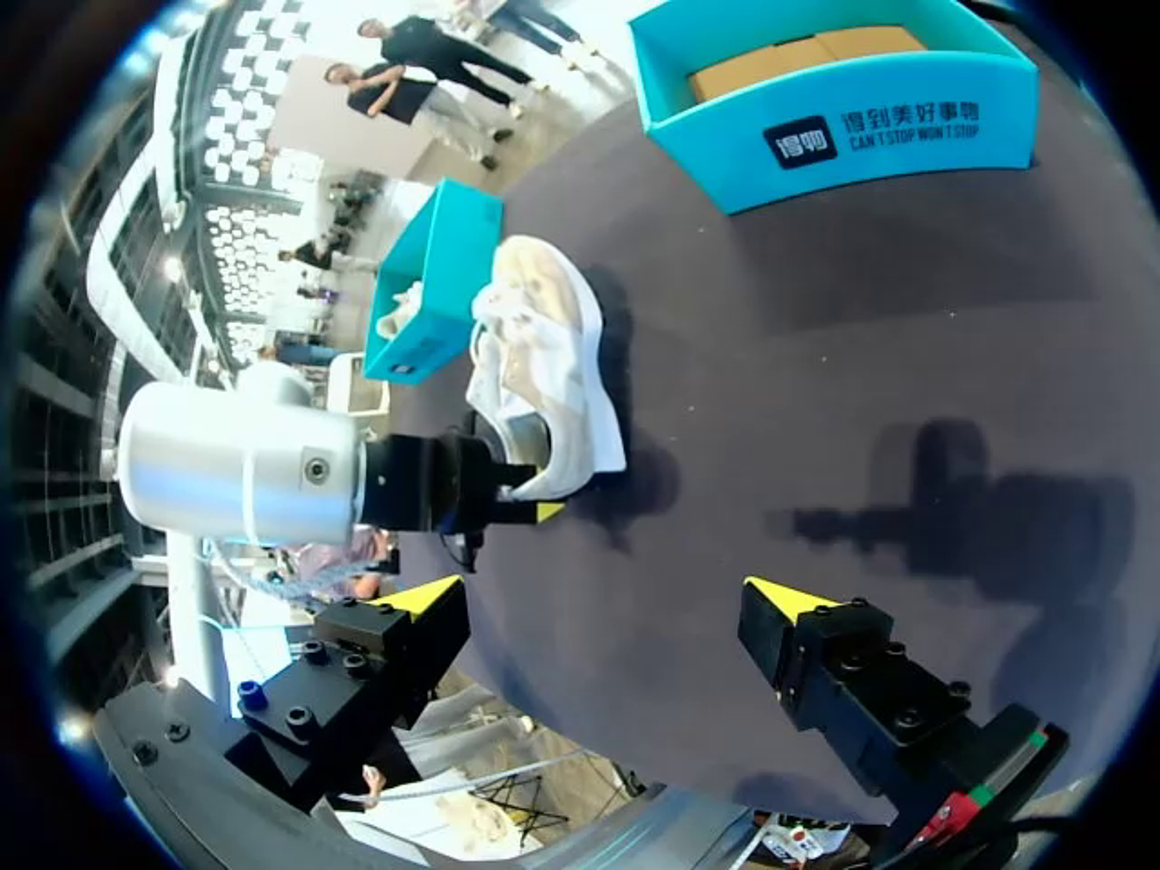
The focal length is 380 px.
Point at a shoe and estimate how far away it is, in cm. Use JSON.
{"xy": [537, 309], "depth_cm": 34.3}
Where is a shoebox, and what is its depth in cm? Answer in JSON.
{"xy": [444, 249], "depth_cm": 52.3}
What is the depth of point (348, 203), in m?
4.547
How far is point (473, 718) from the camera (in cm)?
184.8
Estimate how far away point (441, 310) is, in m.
0.516
